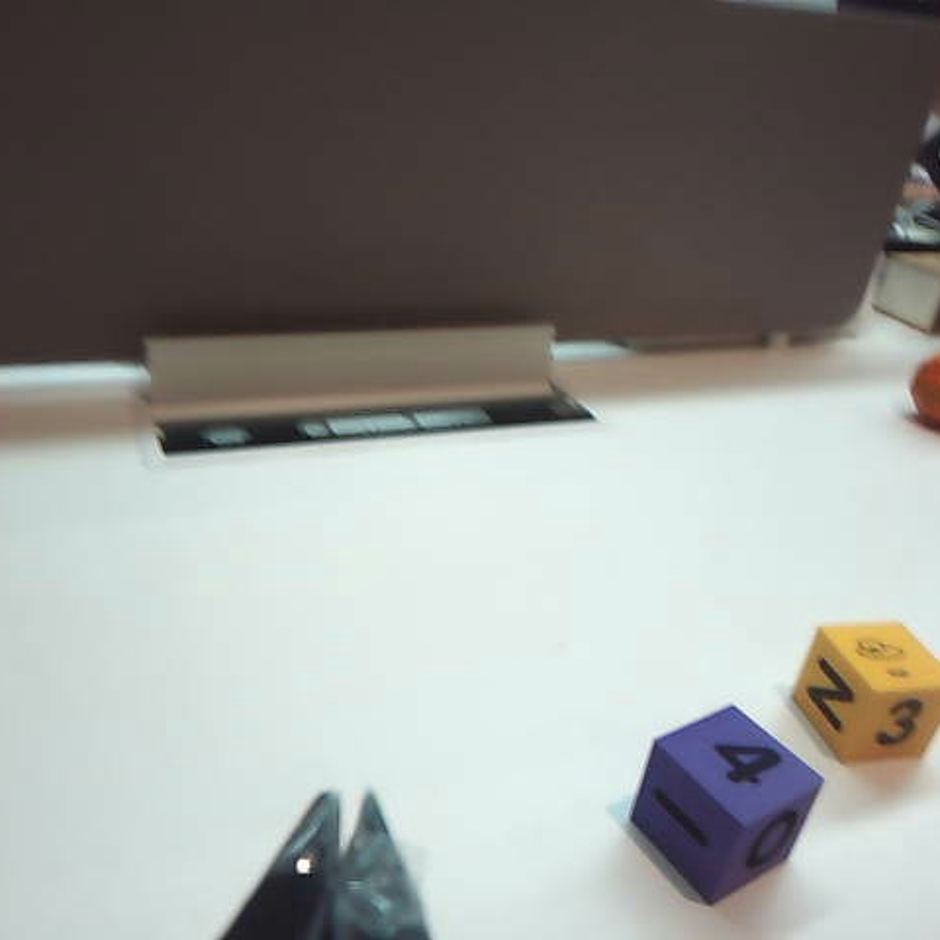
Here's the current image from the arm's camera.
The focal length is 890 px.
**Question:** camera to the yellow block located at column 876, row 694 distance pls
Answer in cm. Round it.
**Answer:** 43 centimeters

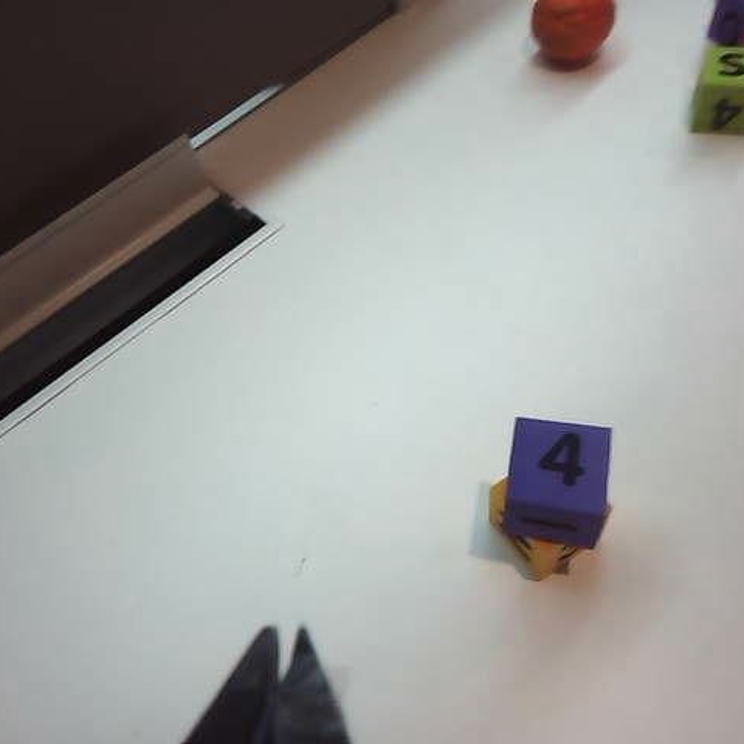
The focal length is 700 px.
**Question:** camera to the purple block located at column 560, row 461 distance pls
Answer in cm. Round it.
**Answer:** 37 centimeters

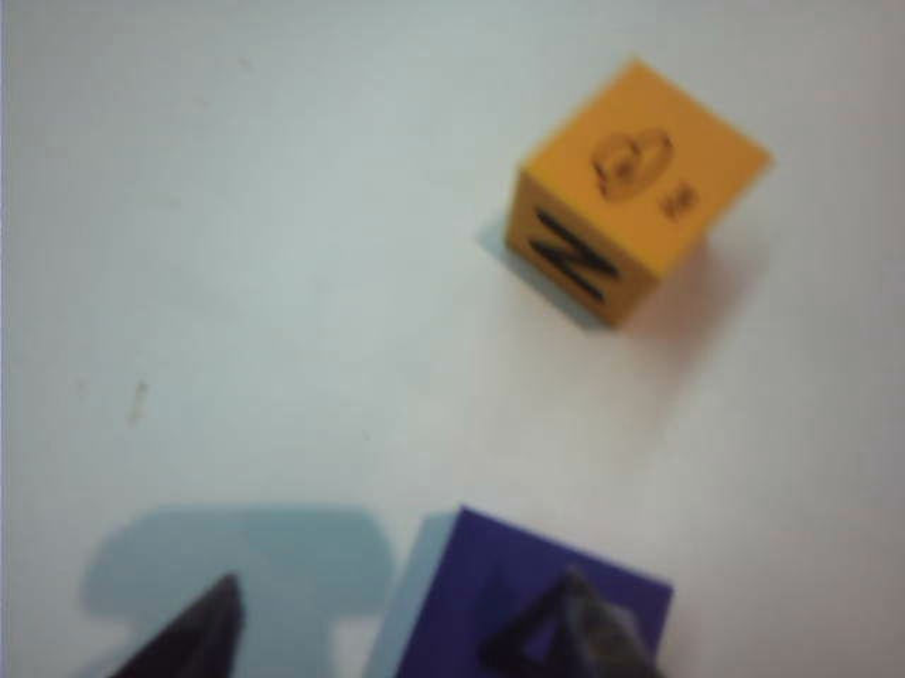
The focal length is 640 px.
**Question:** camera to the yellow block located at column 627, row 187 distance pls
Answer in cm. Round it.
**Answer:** 17 centimeters

